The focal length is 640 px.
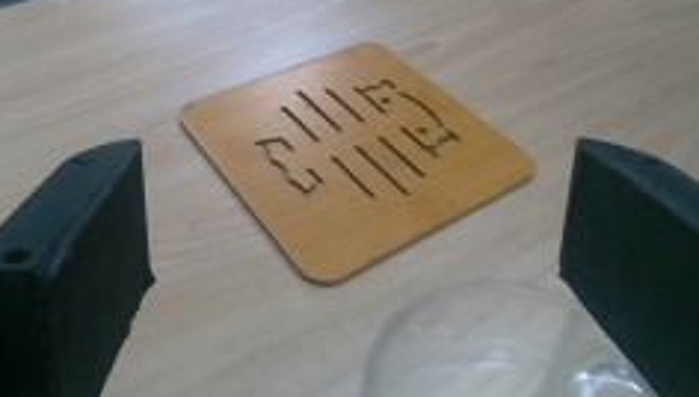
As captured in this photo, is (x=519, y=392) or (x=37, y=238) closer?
(x=37, y=238)

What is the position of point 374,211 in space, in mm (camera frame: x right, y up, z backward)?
(11, -6, -300)

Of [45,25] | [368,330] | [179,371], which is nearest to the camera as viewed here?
[179,371]

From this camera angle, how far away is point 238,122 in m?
0.336

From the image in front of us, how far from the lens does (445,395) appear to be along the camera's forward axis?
244 millimetres

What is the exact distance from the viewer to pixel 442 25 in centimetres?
43.0

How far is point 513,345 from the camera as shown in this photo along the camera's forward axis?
0.262 m

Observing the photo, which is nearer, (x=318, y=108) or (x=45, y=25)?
(x=318, y=108)

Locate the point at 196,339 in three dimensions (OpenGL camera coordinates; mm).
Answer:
(-59, -54, -249)

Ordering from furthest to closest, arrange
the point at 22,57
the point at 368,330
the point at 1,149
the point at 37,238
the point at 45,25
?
the point at 45,25
the point at 22,57
the point at 1,149
the point at 368,330
the point at 37,238

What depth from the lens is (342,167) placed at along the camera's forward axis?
322mm

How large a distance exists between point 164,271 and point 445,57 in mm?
225

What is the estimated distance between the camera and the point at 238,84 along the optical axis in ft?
1.183

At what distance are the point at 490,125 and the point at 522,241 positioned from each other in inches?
3.06

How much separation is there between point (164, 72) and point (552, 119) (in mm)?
224

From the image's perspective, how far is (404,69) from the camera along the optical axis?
38.3cm

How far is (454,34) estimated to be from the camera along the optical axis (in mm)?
422

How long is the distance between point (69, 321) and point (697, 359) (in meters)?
0.071

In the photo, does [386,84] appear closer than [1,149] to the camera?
No

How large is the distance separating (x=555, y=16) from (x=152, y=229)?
0.318 m

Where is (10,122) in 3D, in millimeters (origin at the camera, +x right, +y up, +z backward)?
(-180, 40, -323)

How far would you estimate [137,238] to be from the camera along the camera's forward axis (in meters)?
0.092

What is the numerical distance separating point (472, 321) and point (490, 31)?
0.757 feet
